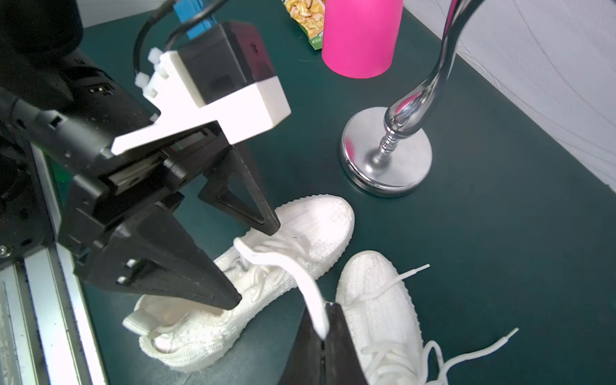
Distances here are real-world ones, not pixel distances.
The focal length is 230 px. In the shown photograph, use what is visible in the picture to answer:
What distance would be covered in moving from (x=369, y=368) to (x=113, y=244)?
224 mm

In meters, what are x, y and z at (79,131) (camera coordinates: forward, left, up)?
(0.136, 0.131, 0.033)

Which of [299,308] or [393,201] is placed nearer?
[299,308]

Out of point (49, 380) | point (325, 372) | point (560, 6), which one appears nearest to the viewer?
point (325, 372)

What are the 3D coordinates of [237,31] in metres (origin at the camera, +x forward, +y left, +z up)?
(0.118, 0.036, 0.077)

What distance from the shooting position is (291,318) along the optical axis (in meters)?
0.276

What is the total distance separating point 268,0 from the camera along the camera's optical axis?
1.731ft

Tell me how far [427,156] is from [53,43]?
0.406m

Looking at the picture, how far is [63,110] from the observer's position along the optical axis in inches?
5.32

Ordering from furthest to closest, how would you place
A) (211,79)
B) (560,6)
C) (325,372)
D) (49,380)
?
(560,6) → (49,380) → (211,79) → (325,372)

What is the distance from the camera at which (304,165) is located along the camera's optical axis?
36.0cm

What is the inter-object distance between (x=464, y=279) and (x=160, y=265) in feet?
1.176

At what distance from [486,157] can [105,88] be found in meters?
0.521

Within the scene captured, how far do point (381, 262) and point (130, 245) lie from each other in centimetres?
24.9

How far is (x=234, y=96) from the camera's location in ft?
0.406

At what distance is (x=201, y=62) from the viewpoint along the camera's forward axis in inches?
4.81

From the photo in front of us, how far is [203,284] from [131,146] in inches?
3.49

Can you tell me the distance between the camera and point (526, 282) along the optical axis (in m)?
0.321

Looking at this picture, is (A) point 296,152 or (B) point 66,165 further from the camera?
(A) point 296,152

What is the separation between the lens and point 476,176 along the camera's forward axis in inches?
15.19

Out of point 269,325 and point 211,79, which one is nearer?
point 211,79

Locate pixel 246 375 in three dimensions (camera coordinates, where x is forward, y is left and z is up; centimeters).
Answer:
(25.2, 6.5, -18.3)

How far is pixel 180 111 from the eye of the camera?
13.2 centimetres
